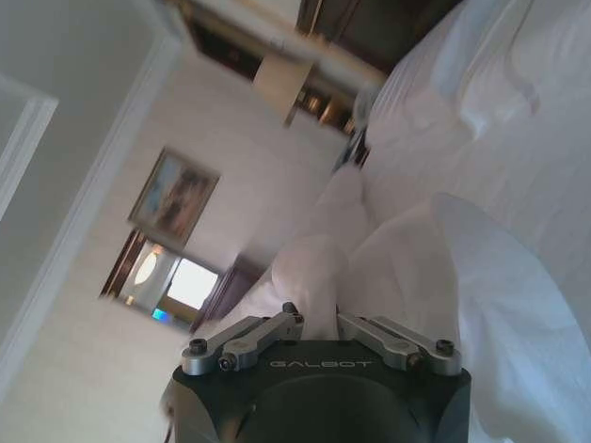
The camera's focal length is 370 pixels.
I want to know how far pixel <31, 331> is from the camera.
1: 5 ft
2: 11 ft
3: 1 ft
4: 2 ft
2: 11 ft
Which is the more faraway one, pixel <226, 135> or pixel <30, 46>?
1: pixel <30, 46>
2: pixel <226, 135>
2: pixel <226, 135>
How far back from the lens is pixel <271, 242>?
1: 12 ft
2: 6 ft
1: 12 ft
Pixel <216, 87> — depth?
1: 11 ft
2: 7 ft
3: 4 ft
4: 2 ft
1: 11 ft
Distance of pixel <167, 130> from camera < 5 ft?
1: Yes
2: No
2: No
Tell me how far into the scene pixel <224, 270> sits, measured from the camera.
1: 19 ft
2: 31 ft
3: 50 ft
4: 12 ft
4: 12 ft
